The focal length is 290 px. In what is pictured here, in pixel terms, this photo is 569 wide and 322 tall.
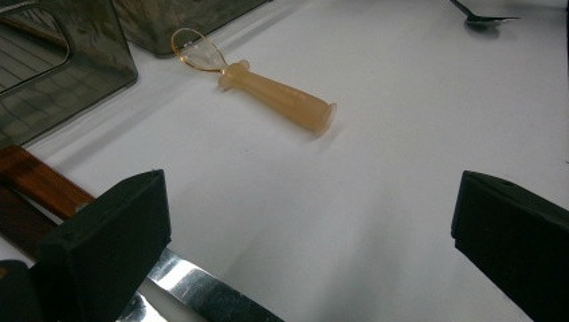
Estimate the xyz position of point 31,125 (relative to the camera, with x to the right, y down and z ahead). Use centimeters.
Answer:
(-13.4, -1.9, 15.3)

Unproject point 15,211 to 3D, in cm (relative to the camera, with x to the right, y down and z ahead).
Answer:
(-11.4, 2.1, 12.2)

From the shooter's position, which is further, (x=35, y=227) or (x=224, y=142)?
(x=224, y=142)

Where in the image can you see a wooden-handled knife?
[201, 290]

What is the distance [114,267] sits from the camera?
0.200 feet

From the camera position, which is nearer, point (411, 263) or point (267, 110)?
point (411, 263)

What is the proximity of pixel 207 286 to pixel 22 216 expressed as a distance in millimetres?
84

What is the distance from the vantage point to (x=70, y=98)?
16.4cm

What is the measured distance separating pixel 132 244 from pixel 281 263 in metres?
0.07

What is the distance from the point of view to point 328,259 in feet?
0.42

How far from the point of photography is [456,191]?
15.7 cm

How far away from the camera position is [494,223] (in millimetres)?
69

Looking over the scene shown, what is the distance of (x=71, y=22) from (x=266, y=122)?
0.369ft

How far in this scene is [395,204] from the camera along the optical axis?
0.489ft

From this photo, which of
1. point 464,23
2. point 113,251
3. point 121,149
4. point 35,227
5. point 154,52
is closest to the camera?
point 113,251

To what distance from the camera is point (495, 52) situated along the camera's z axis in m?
0.25

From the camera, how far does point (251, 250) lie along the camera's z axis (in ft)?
0.42

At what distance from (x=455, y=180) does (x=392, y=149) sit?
38 millimetres
